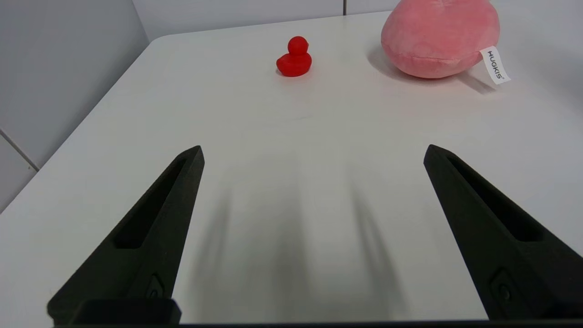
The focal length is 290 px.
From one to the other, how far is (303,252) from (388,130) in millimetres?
156

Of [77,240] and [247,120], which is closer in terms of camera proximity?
[77,240]

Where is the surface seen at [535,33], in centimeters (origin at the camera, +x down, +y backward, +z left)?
(-20.2, -43.5, -35.8)

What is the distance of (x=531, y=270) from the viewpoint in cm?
6.7

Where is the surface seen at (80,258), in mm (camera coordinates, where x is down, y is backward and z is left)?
(66, -212, 157)

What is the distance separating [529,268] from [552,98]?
338 mm

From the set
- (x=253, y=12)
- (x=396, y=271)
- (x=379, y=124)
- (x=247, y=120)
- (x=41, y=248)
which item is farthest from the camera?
(x=253, y=12)

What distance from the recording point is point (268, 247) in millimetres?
206

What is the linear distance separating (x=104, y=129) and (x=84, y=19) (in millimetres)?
188

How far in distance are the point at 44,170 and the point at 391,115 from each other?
1.180ft

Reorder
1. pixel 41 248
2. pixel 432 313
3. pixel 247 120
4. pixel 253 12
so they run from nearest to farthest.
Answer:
pixel 432 313 < pixel 41 248 < pixel 247 120 < pixel 253 12

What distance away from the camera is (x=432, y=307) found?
6.59 inches

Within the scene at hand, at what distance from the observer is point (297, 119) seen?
1.050 feet

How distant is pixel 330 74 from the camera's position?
393mm

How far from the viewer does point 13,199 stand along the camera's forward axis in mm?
265

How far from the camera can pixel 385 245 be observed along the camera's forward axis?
0.199 metres

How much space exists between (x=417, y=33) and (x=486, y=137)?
0.133m

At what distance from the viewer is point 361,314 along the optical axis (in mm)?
168

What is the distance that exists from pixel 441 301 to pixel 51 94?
427 millimetres

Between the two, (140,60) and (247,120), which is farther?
(140,60)

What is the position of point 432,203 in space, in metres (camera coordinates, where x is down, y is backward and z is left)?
(0.027, -0.221, -0.103)

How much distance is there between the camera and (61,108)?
34.4cm
